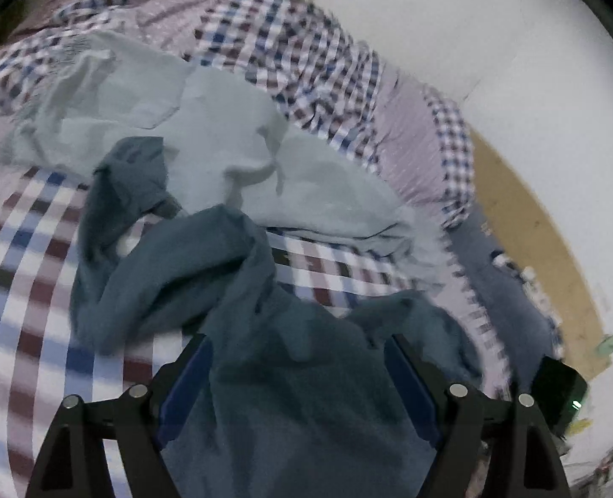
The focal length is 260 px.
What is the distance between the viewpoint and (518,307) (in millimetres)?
570

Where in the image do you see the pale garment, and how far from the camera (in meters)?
(224, 144), 0.317 meters

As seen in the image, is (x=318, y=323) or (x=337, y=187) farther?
(x=337, y=187)

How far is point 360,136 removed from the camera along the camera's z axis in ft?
1.989

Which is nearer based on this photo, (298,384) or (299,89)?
(298,384)

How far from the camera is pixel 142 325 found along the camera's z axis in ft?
0.508

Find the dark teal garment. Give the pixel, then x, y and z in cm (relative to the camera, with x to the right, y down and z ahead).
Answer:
(283, 398), at (-1.7, 11.2, 17.3)

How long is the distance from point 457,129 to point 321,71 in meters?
0.445

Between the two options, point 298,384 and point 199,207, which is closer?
point 298,384

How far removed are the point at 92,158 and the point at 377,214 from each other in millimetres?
439

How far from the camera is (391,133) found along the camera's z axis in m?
0.699

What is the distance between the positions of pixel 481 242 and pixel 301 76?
78.2cm

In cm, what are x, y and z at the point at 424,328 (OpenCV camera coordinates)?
(15.8, 10.2, 30.9)

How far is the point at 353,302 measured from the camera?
1.122ft

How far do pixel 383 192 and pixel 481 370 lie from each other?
40.5cm

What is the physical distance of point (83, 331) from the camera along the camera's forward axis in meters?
0.130

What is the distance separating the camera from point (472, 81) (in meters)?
1.027

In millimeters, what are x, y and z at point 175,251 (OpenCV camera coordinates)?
(-99, 1, 181)

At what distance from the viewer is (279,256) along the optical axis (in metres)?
0.316
